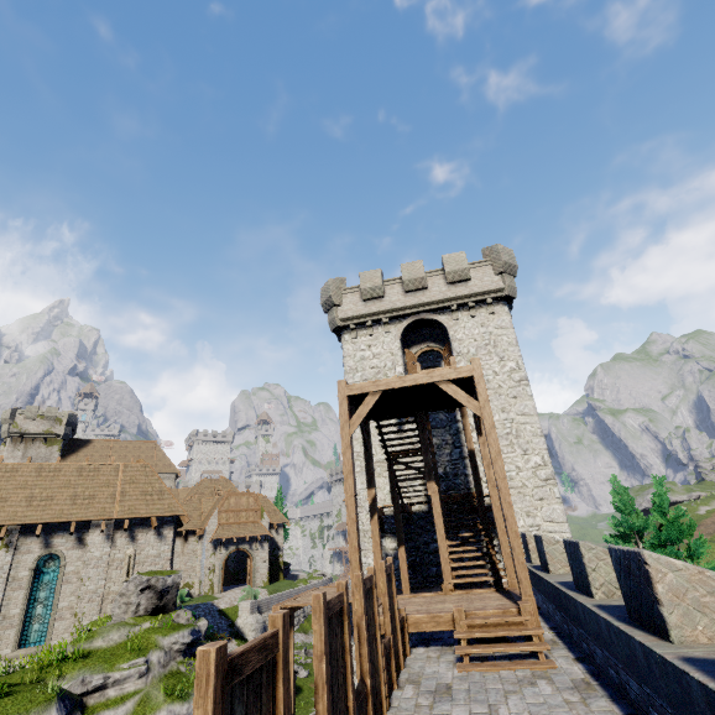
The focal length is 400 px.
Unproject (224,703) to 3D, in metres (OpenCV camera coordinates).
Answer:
(-0.80, 2.10, 2.44)

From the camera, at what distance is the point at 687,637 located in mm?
4556

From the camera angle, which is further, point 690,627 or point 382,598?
point 382,598

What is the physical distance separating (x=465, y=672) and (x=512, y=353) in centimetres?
1630

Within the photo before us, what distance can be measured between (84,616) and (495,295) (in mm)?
26493

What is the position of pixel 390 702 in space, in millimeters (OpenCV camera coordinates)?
(548, 5633, 6524)

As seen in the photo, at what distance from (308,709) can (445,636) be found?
1749cm

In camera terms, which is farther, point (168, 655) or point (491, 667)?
point (168, 655)

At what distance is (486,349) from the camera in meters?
21.6

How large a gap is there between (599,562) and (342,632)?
5.44 m

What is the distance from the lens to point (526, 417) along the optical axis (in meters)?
19.8

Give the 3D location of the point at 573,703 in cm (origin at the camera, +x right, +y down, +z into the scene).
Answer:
(320, 510, 584)

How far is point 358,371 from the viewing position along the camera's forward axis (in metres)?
22.9

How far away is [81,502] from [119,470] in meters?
2.68

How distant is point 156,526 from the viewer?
71.9 feet

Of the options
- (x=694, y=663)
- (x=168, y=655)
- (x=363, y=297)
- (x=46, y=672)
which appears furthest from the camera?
(x=363, y=297)

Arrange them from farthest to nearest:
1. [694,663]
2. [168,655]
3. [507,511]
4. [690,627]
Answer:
[168,655]
[507,511]
[690,627]
[694,663]

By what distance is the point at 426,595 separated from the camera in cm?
1176

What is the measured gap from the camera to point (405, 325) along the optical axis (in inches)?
912

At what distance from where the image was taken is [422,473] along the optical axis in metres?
15.3

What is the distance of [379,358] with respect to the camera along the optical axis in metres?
22.9

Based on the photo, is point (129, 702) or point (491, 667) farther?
point (129, 702)

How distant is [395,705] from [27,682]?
1487 cm
